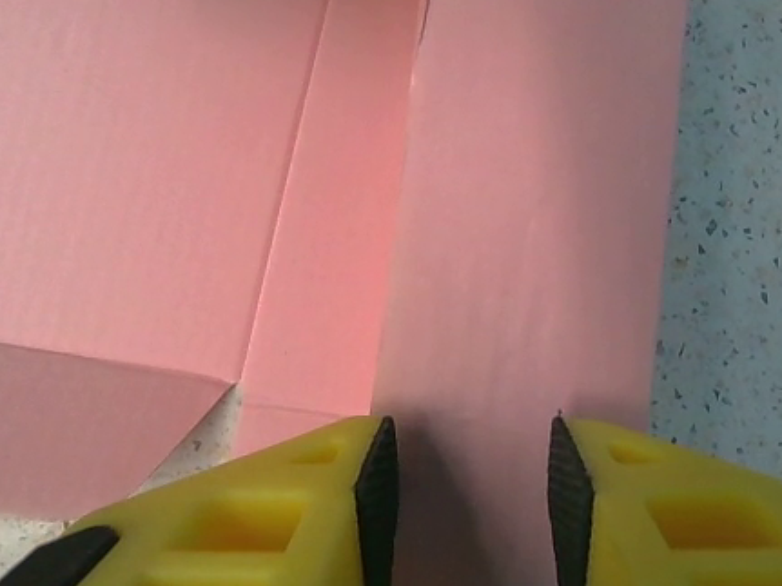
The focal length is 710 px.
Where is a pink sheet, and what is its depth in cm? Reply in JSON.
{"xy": [527, 265], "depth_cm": 10.4}
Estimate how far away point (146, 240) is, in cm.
16.7
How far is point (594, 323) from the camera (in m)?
0.104
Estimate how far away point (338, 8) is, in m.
0.179
